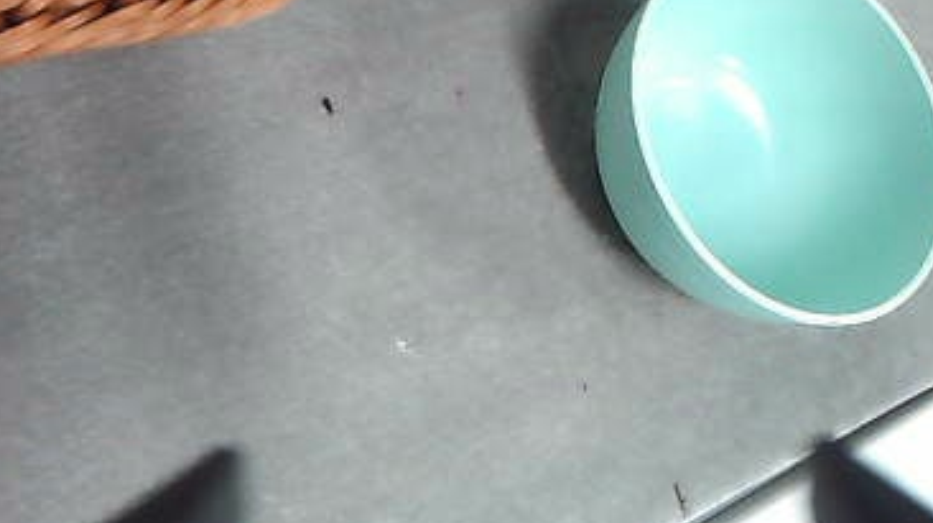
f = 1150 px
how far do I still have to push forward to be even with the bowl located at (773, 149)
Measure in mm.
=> I'd say 276 mm.
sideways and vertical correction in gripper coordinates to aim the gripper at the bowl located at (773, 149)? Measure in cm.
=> Move 8.4 cm right and 5.4 cm down.
